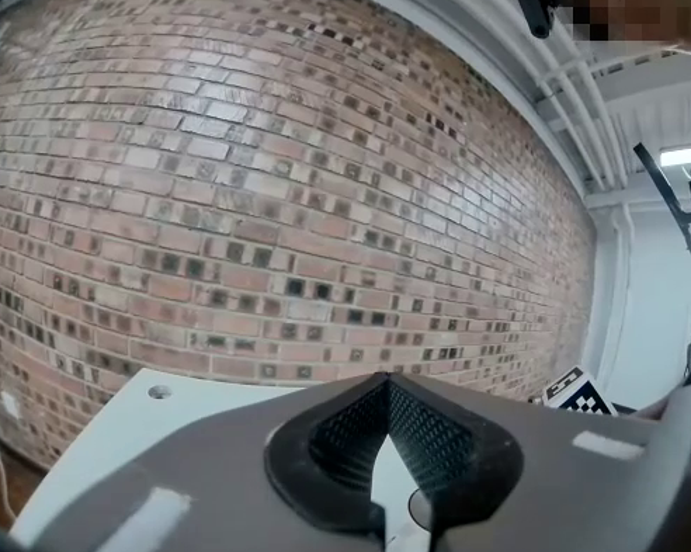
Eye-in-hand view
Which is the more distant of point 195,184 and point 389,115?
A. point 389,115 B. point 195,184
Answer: A. point 389,115
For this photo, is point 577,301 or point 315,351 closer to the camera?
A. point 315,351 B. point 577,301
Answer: A. point 315,351
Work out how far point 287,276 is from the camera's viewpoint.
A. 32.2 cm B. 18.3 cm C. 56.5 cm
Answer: C. 56.5 cm
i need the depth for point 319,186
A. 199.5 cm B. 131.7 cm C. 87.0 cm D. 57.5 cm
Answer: D. 57.5 cm
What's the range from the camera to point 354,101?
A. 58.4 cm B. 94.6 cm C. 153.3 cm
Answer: A. 58.4 cm
